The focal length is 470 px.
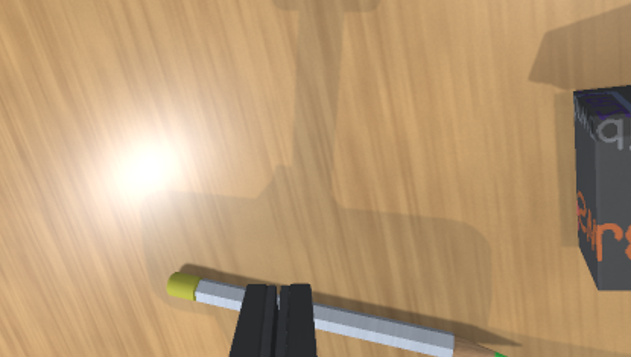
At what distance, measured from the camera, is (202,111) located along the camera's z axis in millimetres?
178

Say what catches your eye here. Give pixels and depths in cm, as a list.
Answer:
- pencil [342,321]: 19.7 cm

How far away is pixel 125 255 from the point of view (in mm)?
224

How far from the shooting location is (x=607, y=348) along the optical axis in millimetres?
181

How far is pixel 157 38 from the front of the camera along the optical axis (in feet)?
0.554

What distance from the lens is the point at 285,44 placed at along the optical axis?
0.517ft

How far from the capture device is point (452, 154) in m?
0.161
